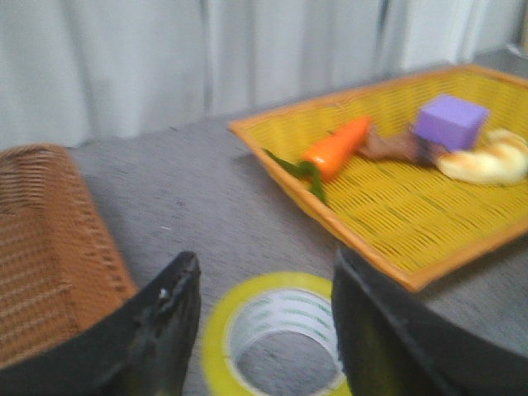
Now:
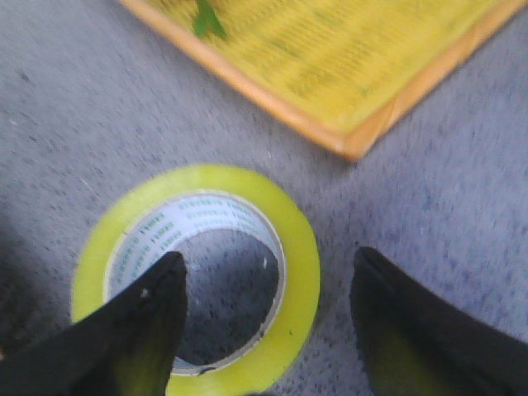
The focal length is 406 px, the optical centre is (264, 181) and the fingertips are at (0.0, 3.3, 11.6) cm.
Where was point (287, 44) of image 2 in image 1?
[367, 222]
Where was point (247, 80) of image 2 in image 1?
[347, 226]
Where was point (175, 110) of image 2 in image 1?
[278, 246]
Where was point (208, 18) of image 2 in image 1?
[317, 193]
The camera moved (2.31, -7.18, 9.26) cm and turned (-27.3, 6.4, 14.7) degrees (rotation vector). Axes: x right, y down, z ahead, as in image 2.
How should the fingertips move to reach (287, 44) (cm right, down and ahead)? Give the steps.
Match in image 1: (367, 222)
Lens distortion: small
Without the rotation = (367, 222) rotated by (27.3, -6.4, -14.7) degrees = (307, 0)
Parallax in y = 0 - 44 = -44 px
Pixels from centre = 0 - 181 = -181 px
Depth = (focal length * move down - pixels from centre * move ahead) / parallax = (406 * (-7.18) - (-181) * 9.26) / (-44) = (-2915.08 - (-1676.06)) / (-44) = -1239.02 / (-44) = 28.2 cm
Right of the camera = (x - centre x) * depth / focal length = (287 - 264) * 28.2 / 406 = 1.6 cm
Down from the camera = (y - centre y) * depth / focal length = (44 - 181) * 28.2 / 406 = -9.5 cm
From the fingertips = (right, down, depth) - fingertips = (1.6, -9.5, 28.2) - (0.0, 3.3, 11.6) = (1.6, -12.8, 16.6) cm
Between the fingers? no
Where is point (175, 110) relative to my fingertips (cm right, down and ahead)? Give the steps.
Match in image 1: (278, 246)
Lens distortion: small
Without the rotation = (278, 246) rotated by (27.3, -6.4, -14.7) degrees = (223, 50)
Parallax in y = 50 - 110 = -60 px
Pixels from centre = 50 - 181 = -131 px
Depth = (focal length * move down - pixels from centre * move ahead) / parallax = (406 * (-7.18) - (-131) * 9.26) / (-60) = (-2915.08 - (-1213.06)) / (-60) = -1702.02 / (-60) = 28.4 cm
Right of the camera = (x - centre x) * depth / focal length = (175 - 264) * 28.4 / 406 = -6.2 cm
Down from the camera = (y - centre y) * depth / focal length = (110 - 181) * 28.4 / 406 = -5.0 cm
From the fingertips = (right, down, depth) - fingertips = (-6.2, -5.0, 28.4) - (0.0, 3.3, 11.6) = (-6.2, -8.3, 16.8) cm
Between the fingers? no
